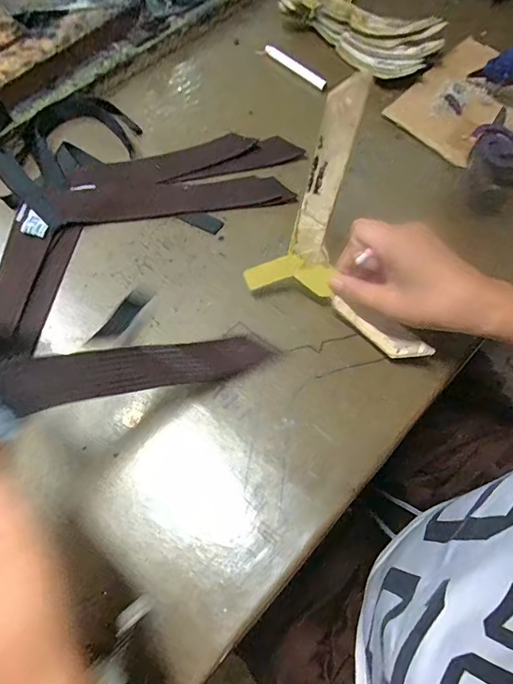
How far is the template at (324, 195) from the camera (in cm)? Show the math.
Opposite edges: (354, 72), (421, 358)
True size ≈ 23.2 cm
Apparent size = sqrt((421 - 354)^2 + (358 - 72)^2) = 294 px
Focal length ≈ 440 px
Distance = focal length * true size / apparent size = 440 * 23.2 / 294 = 34.7 cm
